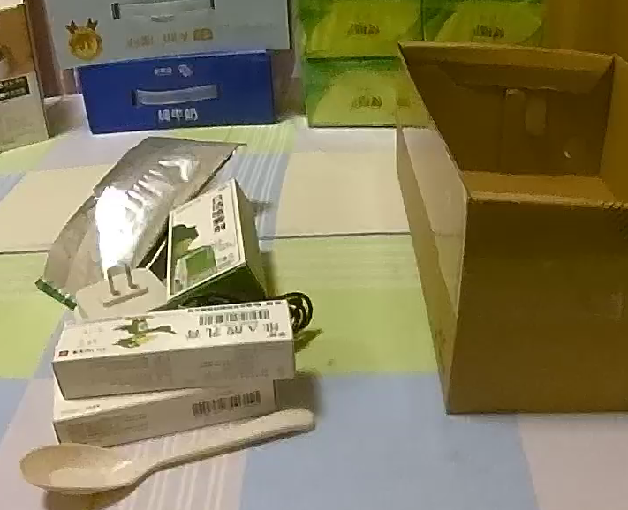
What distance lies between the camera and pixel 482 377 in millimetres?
348

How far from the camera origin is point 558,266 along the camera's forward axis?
12.56 inches

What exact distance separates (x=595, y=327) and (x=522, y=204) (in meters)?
0.09

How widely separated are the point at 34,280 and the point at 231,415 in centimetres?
24.8

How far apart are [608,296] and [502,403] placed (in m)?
0.09

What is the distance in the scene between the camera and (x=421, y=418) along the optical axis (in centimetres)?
35.6

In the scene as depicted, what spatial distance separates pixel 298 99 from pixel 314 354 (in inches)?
19.02

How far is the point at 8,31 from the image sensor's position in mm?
684

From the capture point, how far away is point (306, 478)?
319mm

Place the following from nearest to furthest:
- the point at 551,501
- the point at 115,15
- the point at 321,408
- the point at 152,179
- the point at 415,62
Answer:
the point at 551,501, the point at 321,408, the point at 152,179, the point at 415,62, the point at 115,15

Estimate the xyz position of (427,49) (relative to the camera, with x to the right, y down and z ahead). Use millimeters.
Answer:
(105, -192, 587)

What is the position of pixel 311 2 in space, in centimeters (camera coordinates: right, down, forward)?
(0.1, -27.7, 68.6)

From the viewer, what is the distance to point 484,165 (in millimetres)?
646

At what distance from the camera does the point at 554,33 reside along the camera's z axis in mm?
923

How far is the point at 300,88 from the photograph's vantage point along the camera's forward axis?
0.80 metres

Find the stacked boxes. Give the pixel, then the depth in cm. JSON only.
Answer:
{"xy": [178, 362], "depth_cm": 32.6}

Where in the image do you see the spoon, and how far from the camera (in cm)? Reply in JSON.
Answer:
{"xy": [125, 463], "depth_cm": 32.5}

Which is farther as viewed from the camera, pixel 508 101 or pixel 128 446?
pixel 508 101

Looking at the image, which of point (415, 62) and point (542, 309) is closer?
point (542, 309)
